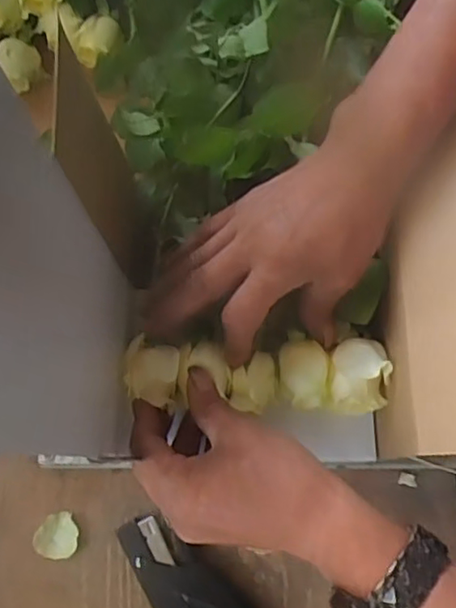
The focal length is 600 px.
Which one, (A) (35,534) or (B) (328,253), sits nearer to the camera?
(B) (328,253)

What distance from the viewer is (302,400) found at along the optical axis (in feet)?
1.280

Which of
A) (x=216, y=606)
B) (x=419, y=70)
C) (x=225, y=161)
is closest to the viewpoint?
(x=419, y=70)

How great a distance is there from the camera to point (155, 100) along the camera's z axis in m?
0.477

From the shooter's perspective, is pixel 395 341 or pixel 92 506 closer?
pixel 395 341

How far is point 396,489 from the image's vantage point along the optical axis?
499mm

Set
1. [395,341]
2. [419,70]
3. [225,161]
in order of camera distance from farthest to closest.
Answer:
[225,161]
[395,341]
[419,70]

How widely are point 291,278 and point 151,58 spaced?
9.94 inches

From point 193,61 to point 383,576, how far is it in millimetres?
356

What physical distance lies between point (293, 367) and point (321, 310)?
0.135 ft

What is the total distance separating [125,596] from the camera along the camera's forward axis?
18.92 inches

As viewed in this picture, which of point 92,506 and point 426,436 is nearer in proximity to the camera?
point 426,436

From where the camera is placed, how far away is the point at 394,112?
34.1cm

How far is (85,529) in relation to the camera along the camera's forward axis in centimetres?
49.0

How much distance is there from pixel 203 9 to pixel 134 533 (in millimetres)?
424

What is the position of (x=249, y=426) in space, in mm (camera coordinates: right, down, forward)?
(12, 70, 346)

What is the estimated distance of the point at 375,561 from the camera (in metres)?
0.298

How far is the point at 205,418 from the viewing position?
14.53 inches

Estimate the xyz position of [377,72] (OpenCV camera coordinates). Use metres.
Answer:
(0.087, -0.134, 0.350)

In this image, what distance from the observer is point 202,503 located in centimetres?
32.4

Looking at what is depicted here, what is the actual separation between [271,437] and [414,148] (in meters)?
0.184

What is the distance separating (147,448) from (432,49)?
0.274m

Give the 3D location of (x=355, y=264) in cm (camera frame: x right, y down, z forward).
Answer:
(7.7, -2.4, 36.4)
